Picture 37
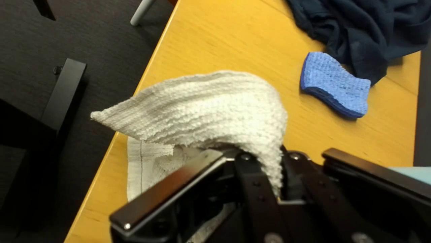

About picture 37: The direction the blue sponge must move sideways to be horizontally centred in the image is left.
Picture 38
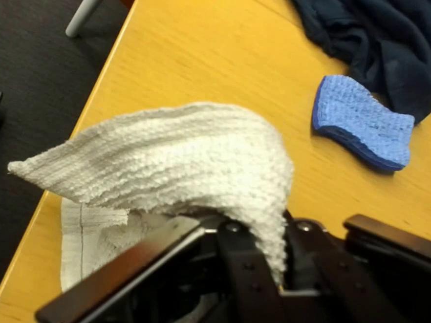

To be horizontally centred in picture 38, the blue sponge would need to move left.
